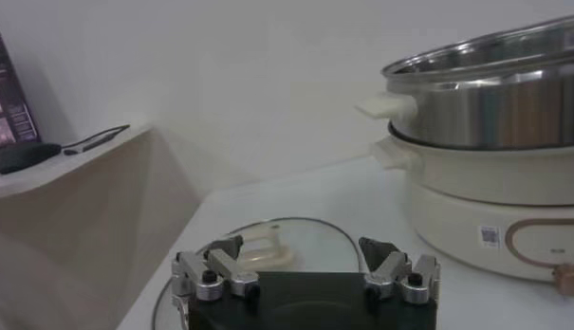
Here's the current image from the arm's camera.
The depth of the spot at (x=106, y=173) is 79.8cm.
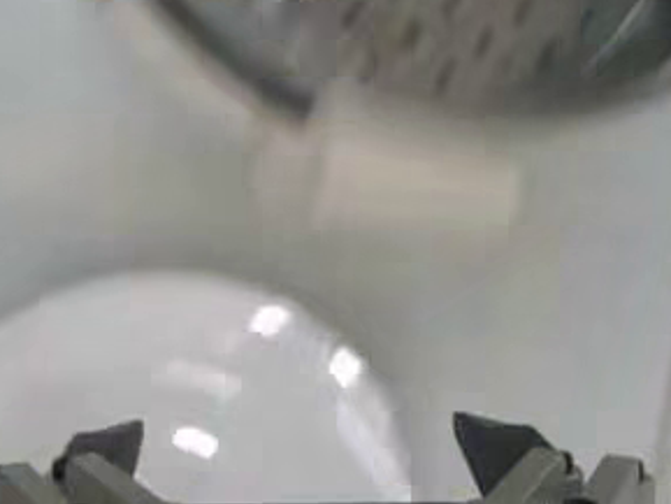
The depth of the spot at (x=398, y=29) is 32.5cm.
